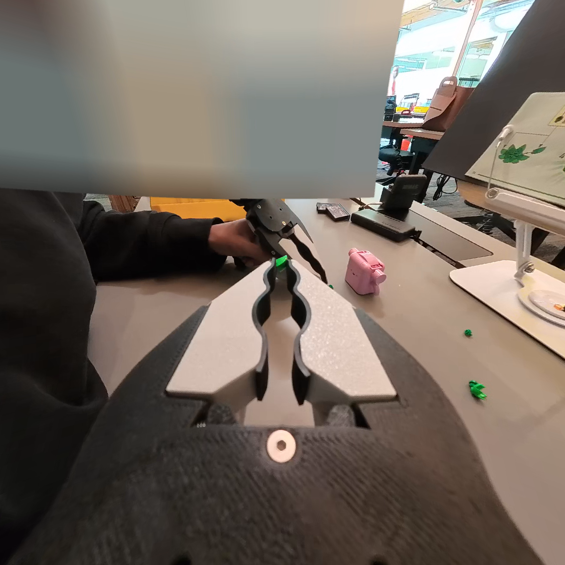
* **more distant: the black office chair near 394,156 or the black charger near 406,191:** black office chair
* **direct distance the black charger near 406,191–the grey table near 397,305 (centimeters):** 39.0
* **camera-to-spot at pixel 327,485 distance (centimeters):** 4.4
